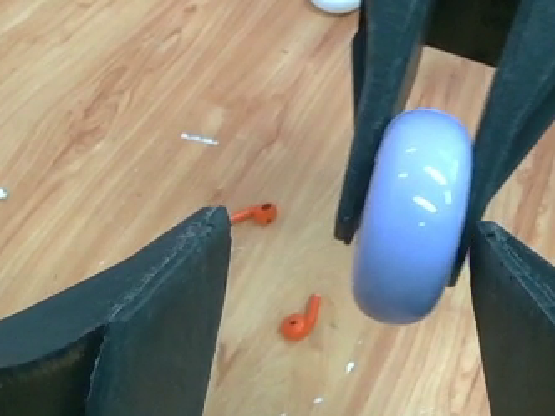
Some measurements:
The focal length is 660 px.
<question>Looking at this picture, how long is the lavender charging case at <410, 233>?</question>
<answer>49 mm.</answer>
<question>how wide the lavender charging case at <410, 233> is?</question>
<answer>Around 22 mm, I'd say.</answer>
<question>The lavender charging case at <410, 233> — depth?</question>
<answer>Close to 136 mm.</answer>
